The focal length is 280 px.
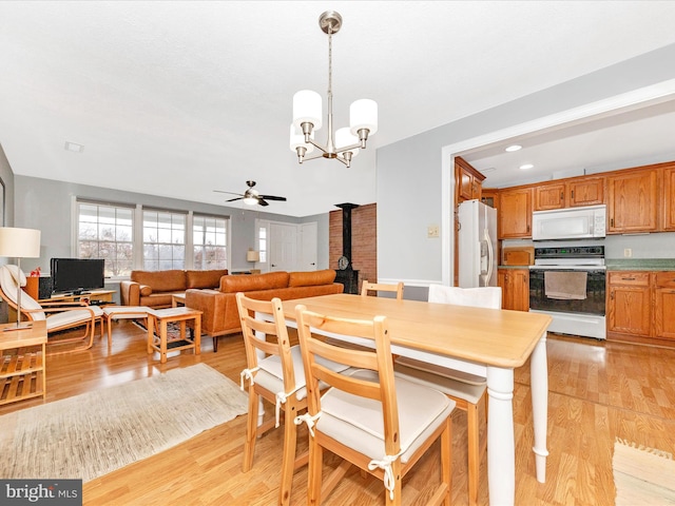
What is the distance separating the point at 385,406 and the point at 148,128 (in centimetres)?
347

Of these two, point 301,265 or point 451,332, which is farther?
point 301,265

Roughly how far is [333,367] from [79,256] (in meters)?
6.04

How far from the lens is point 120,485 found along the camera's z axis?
1330 mm

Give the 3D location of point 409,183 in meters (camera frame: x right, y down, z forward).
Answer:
(0.79, -0.76, 3.11)

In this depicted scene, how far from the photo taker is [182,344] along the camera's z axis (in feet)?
11.3

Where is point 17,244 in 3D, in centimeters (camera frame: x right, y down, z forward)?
(-266, -7, 235)

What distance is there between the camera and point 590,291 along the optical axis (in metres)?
3.70

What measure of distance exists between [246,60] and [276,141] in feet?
4.56

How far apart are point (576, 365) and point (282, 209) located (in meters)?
6.58

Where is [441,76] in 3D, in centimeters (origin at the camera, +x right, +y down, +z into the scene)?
(77, -131, 209)

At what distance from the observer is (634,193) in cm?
361

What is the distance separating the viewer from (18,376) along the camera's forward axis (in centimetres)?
248

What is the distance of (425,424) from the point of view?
966 mm

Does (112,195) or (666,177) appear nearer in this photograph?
(666,177)

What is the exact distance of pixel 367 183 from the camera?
16.8ft

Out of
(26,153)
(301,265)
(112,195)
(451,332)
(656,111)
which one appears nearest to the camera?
(451,332)

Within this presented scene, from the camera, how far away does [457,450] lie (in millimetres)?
1597

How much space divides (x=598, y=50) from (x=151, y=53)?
2.91m

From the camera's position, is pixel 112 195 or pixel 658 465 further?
pixel 112 195

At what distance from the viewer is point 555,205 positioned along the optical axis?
13.6ft

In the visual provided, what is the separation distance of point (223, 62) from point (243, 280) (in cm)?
217

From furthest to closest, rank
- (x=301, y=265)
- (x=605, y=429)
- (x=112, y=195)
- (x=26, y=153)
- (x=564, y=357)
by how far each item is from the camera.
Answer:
1. (x=301, y=265)
2. (x=112, y=195)
3. (x=26, y=153)
4. (x=564, y=357)
5. (x=605, y=429)
